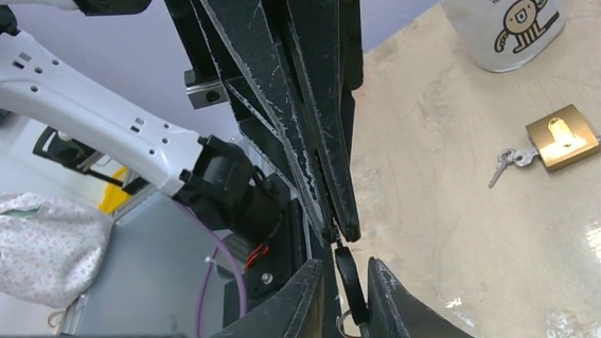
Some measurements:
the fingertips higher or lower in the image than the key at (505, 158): lower
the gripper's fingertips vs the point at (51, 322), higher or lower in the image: higher
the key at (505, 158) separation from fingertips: 0.310m
